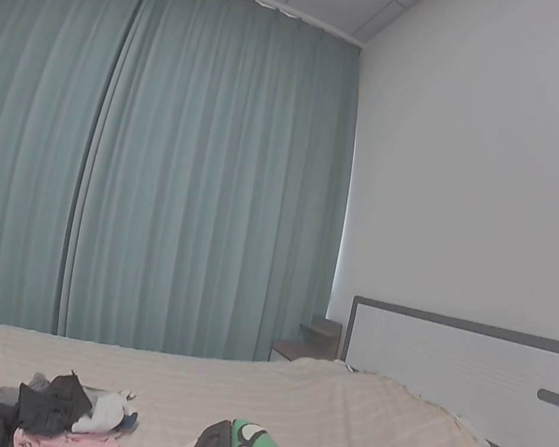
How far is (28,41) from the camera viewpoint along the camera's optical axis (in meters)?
1.420

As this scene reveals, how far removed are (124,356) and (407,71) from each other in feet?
7.804

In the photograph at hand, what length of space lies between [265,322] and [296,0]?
2406 millimetres

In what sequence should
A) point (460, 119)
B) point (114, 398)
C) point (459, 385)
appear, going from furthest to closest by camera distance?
1. point (460, 119)
2. point (459, 385)
3. point (114, 398)

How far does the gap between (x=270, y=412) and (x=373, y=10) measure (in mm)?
2684

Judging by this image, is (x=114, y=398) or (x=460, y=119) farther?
(x=460, y=119)

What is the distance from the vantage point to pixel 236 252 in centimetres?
188.9

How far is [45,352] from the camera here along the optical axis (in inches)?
37.88

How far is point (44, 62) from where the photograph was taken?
146.4 centimetres

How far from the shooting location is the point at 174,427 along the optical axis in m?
0.742

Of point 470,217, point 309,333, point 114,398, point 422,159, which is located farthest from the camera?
point 309,333

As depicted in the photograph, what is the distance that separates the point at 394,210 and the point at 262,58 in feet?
4.547

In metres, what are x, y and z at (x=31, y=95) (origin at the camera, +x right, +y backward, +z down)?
(-1.439, -1.425, -0.833)

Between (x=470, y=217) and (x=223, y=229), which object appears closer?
(x=470, y=217)

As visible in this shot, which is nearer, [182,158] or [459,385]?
[459,385]

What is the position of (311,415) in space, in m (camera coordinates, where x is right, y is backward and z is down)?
(0.137, -1.010, 0.711)

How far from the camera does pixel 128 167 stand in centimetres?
165.4

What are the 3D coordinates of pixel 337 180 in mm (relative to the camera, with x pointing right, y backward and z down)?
(422, -2263, -318)

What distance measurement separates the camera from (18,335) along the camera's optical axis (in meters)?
1.035

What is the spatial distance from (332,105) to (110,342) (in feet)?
7.388

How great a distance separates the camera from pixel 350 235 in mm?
2160

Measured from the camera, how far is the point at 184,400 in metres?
0.933

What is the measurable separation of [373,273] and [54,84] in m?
2.269
